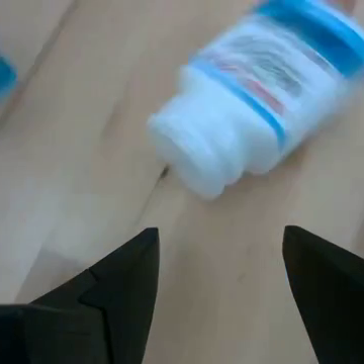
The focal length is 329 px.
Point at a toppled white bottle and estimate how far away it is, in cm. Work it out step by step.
Pixel: (269, 86)
Edge pixels: (213, 40), (303, 139)
Size in pixels = √((303 - 213)² + (139 - 40)²) = 134 px
True size ≈ 5.0 cm
Depth = focal length · true size / size in pixels = 329 · 5.0 / 134 = 12.3 cm
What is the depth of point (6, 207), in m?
0.136
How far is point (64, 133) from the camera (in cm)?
14.4
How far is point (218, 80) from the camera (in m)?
0.113
